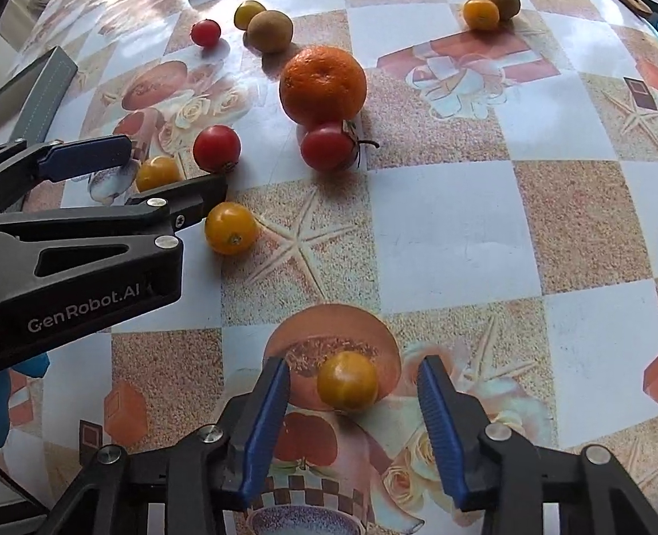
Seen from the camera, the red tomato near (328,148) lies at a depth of 13.5 cm.
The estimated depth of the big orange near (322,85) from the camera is 13.0 cm.
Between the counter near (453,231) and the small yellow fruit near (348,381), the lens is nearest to the small yellow fruit.
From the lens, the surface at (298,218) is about 14.9 cm away.
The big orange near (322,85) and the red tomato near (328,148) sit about 2.7 cm from each other.
